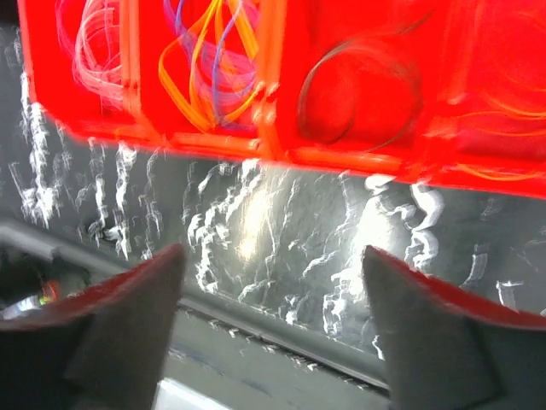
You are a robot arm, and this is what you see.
Question: Is it the case that the point at column 223, row 335 lies farther from the camera than the point at column 148, row 43? Write 1 for yes and 0 for no.
Answer: 1

Question: From the camera, how far is the point at column 226, row 45?
Answer: 32.0 cm

Question: Tell me how far into the scene the point at column 500, row 271 sits, measured from the camera.
Answer: 29.4 cm

